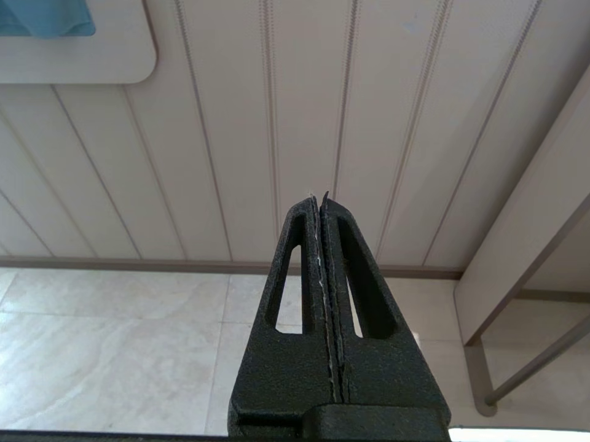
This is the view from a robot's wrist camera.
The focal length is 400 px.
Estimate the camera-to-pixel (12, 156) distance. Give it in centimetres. 70.4 cm
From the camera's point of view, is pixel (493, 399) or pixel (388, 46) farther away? pixel (493, 399)
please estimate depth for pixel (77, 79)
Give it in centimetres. 57.6 cm
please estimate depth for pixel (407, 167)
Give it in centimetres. 71.5 cm
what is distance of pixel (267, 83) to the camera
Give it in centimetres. 59.3 cm
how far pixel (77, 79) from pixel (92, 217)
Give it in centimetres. 34.3 cm
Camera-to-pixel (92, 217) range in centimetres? 83.2 cm
